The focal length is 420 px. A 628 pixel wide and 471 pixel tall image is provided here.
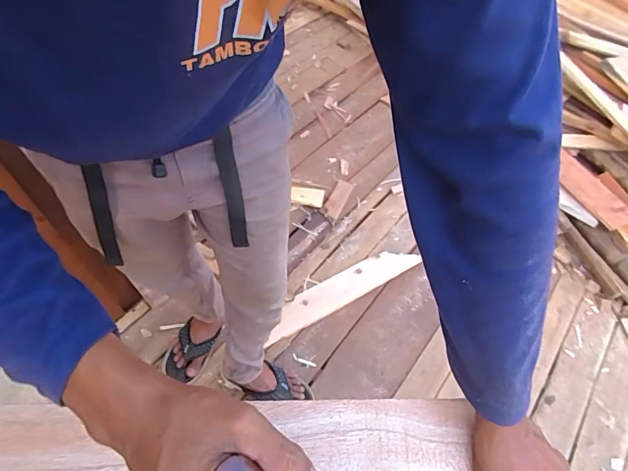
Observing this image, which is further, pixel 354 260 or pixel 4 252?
pixel 354 260

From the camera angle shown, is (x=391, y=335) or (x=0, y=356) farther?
(x=391, y=335)

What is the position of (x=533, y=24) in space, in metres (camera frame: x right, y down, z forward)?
(0.119, -0.114, 0.219)

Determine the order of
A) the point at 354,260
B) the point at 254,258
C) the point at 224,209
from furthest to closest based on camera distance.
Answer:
1. the point at 354,260
2. the point at 254,258
3. the point at 224,209

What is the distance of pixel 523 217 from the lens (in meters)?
0.265

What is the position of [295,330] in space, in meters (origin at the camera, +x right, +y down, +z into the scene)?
(-0.050, 0.273, 1.210)

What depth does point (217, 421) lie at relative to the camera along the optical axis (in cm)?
22.9

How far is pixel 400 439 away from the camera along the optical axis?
36.3cm

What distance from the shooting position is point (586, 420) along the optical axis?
1.162 metres

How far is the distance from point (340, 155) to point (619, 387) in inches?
46.35

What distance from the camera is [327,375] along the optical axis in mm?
1154

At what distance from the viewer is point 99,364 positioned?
0.250 metres

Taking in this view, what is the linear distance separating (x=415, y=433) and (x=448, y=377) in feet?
2.846

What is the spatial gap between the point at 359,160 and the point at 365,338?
728mm

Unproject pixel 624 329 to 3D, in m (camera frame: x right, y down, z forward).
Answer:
(0.989, 0.299, 1.300)

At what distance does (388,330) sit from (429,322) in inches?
5.28

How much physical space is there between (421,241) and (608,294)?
134.6cm

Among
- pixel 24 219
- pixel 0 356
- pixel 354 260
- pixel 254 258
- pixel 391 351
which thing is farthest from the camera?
pixel 354 260

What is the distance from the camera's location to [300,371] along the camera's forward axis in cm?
115.1

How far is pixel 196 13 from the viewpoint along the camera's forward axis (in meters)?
0.237

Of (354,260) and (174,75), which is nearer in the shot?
(174,75)

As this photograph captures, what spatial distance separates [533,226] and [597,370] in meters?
1.272

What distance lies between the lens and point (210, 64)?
0.915 ft
